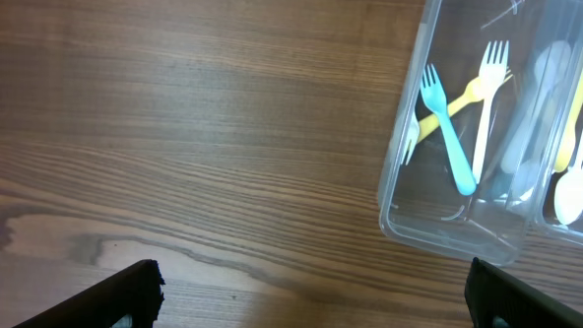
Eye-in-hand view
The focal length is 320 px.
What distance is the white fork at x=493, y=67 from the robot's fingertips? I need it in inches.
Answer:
15.2 inches
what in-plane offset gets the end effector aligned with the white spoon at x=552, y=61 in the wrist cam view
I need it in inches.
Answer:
11.1 inches right, 0.6 inches up
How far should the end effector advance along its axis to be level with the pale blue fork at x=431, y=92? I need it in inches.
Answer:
12.3 inches
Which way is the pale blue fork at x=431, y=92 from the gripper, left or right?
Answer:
Right
